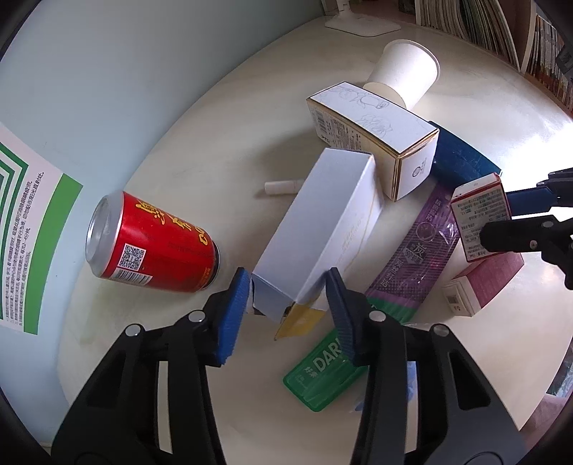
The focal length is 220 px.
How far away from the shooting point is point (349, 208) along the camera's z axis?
12.0 cm

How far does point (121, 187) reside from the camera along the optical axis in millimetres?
331

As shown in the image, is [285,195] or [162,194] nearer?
[285,195]

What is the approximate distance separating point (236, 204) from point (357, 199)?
134 millimetres

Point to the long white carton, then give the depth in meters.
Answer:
(322, 229), 0.118 meters

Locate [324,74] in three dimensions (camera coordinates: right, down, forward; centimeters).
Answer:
(5.4, -21.5, 26.3)

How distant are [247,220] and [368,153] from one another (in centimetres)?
12.8

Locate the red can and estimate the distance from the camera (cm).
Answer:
(154,250), 12.7 cm

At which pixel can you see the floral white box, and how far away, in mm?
(372, 143), 133 mm

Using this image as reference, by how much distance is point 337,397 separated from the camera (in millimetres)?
129

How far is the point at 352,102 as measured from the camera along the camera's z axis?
6.10 inches

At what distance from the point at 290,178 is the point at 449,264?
0.16 meters

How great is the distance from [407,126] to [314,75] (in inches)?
8.28

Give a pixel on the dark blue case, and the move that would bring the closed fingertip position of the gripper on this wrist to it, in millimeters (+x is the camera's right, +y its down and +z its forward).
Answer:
[461,157], offset (150, -92, 9)

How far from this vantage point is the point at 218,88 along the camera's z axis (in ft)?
1.11

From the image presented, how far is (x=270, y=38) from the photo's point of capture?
1.193ft

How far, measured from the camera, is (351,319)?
2.98 inches

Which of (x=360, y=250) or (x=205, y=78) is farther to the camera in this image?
(x=205, y=78)

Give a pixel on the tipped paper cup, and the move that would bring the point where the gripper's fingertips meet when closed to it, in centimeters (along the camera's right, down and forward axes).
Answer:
[404,75], offset (11.3, -17.7, 2.4)

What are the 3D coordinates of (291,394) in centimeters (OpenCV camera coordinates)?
(0.3, 13.8, 13.9)

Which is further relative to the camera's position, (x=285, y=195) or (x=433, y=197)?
(x=285, y=195)

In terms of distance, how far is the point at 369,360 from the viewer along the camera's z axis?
6.1 cm
